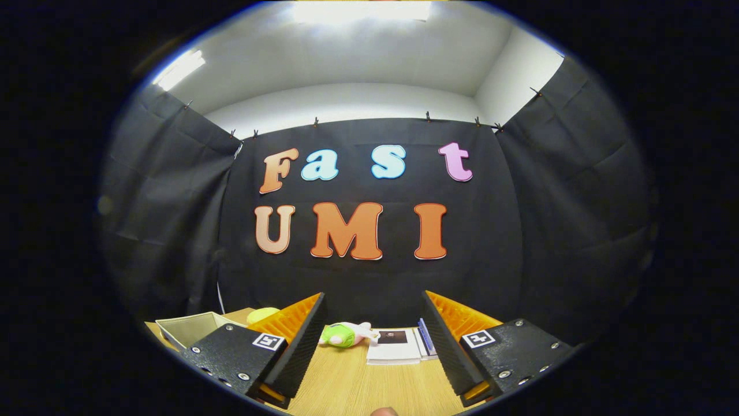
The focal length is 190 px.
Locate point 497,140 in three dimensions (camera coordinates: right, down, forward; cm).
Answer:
(84.6, -59.3, 101.0)

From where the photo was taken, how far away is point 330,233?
3.101 feet

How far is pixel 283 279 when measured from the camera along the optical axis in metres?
0.891

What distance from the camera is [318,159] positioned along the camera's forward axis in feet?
3.686

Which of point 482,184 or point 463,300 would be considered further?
point 482,184

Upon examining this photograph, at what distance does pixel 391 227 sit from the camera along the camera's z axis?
3.041ft

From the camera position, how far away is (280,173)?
111.0 centimetres

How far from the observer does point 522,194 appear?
872 millimetres

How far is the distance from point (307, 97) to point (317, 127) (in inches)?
34.98

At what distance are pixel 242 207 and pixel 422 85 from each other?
89.07 inches

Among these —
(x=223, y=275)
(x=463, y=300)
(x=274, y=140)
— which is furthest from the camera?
(x=274, y=140)

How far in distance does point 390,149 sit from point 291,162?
659 mm

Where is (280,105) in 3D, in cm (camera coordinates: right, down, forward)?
(-106.8, -142.6, 159.1)

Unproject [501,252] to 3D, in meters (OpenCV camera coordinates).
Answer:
(0.666, 0.221, 0.820)

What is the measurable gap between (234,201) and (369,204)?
3.099 ft

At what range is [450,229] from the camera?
898 mm

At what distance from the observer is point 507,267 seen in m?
0.789

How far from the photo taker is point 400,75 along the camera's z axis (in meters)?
1.534

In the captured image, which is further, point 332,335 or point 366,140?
point 366,140

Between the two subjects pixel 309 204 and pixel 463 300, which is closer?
pixel 463 300

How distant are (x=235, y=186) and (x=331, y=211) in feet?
2.708

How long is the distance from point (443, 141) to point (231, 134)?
1708mm

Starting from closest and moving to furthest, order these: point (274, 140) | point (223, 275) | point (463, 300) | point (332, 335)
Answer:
point (332, 335)
point (463, 300)
point (223, 275)
point (274, 140)
